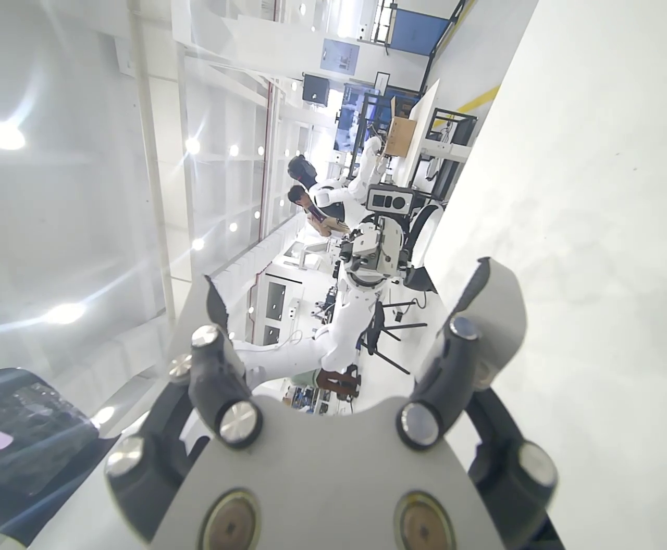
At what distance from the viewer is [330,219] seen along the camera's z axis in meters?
2.116

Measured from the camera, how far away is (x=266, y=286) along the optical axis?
5.848 m

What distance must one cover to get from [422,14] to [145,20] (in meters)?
3.682

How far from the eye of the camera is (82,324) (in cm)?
291.8

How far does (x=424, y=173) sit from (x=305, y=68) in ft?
9.858

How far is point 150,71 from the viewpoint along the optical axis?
9.385 feet

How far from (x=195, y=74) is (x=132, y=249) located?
9.072 feet

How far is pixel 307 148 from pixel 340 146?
0.868m

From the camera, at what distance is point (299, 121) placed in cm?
533.3

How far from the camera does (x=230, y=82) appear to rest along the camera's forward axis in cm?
407.4

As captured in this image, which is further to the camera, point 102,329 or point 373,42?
point 373,42

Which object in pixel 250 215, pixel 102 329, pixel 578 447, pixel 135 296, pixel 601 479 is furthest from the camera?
pixel 250 215

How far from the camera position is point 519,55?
441 mm

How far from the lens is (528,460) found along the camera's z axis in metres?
0.066

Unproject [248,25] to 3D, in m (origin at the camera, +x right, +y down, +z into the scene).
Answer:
(-1.445, -3.829, 3.753)

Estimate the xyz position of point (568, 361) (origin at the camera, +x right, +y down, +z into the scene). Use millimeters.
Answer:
(214, 92, 218)

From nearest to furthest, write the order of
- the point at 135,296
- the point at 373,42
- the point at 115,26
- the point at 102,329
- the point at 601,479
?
1. the point at 601,479
2. the point at 115,26
3. the point at 102,329
4. the point at 135,296
5. the point at 373,42

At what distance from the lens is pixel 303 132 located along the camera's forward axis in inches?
214.47

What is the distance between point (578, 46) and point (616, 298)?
33.0 centimetres

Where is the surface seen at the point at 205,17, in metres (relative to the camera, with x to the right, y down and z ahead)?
(-1.799, -3.307, 3.131)

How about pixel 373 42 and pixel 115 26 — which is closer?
pixel 115 26

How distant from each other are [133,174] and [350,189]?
10.674 ft

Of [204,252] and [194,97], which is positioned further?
[204,252]
